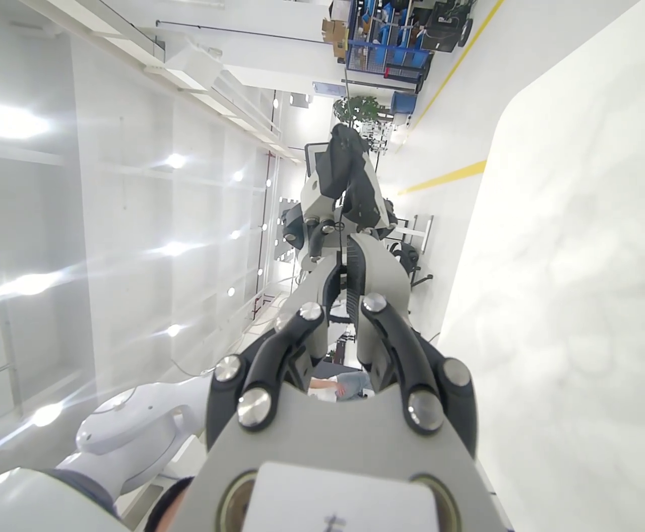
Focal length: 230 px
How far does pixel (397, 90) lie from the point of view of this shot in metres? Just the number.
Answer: 4.84
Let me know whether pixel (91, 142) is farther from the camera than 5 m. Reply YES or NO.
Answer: NO
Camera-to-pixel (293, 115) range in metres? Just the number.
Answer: 6.66
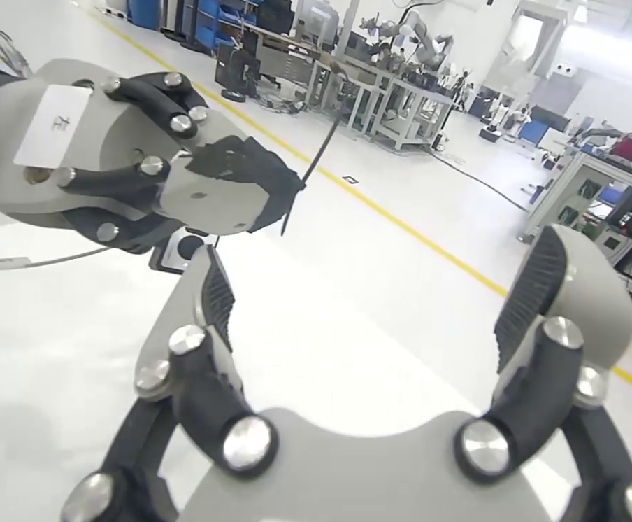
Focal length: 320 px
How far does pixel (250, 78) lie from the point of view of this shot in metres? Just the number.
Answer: 3.54
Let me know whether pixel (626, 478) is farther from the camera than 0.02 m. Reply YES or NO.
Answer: YES
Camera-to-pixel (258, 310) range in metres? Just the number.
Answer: 0.45
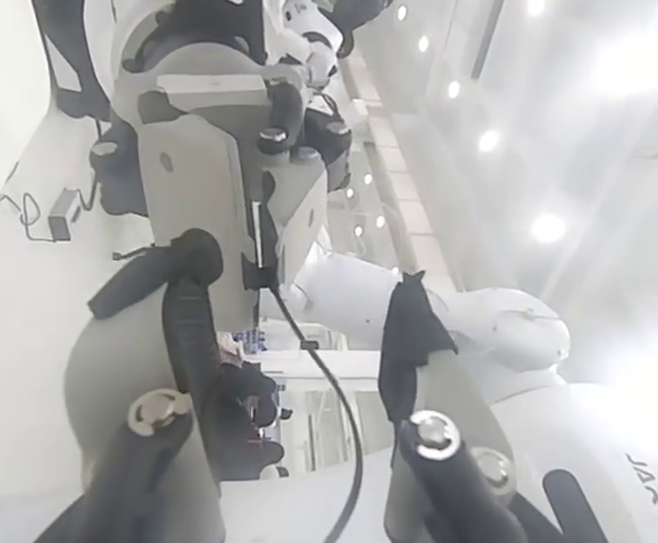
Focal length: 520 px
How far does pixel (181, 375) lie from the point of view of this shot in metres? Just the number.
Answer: 0.09
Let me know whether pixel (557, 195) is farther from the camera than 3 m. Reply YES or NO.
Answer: YES
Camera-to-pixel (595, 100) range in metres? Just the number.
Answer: 4.94
